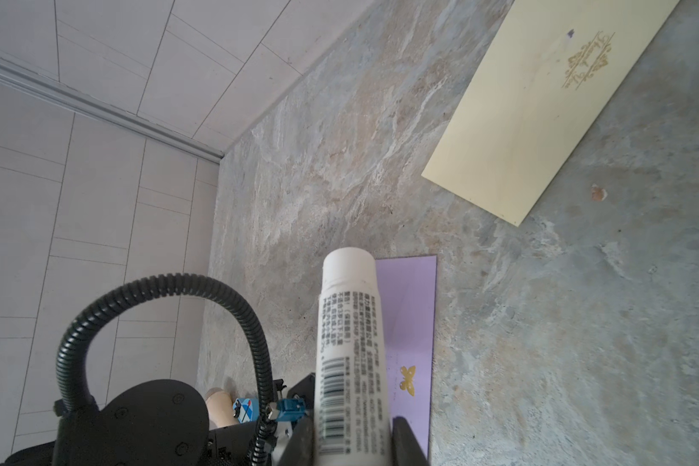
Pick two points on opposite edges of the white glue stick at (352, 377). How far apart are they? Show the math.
True span ≈ 2.2 cm
Opposite edges: (316, 377), (386, 377)
Span in the image = 386 − 316 = 70 px
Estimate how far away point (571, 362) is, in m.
0.190
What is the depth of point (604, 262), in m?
0.185
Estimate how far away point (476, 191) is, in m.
0.249
